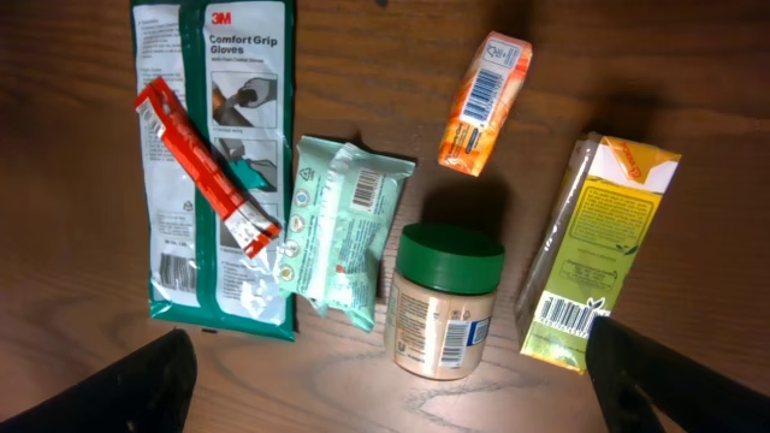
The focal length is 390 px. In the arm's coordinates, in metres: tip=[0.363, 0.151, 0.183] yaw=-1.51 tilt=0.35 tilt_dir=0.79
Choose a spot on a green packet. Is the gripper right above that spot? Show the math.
Green packet: at (349, 182)
Where the gripper would land: (442, 224)
Offset right in the image ≈ -0.063 m
Offset up in the image ≈ 0.027 m
Image right, in the arm's axes = (cos(yaw), sin(yaw)) = (cos(-1.51), sin(-1.51)) = (0.061, -0.998)
Image up, in the arm's axes = (-sin(yaw), cos(yaw)) = (0.998, 0.061)
Move = offset right * image right + offset up * image up = -0.063 * (0.061, -0.998) + 0.027 * (0.998, 0.061) = (0.023, 0.065) m
New position = tip + move = (0.363, 0.151) + (0.023, 0.065) = (0.386, 0.216) m
Length of the move = sqrt(0.023^2 + 0.065^2) = 0.069 m
Lined up (within 0.02 m)? 0.069 >= 0.02, so no
